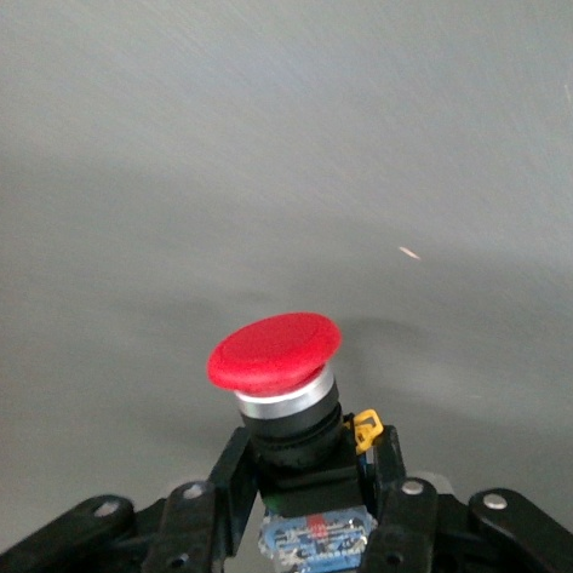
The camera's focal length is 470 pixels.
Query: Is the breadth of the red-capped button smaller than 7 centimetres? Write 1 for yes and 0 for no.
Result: 1
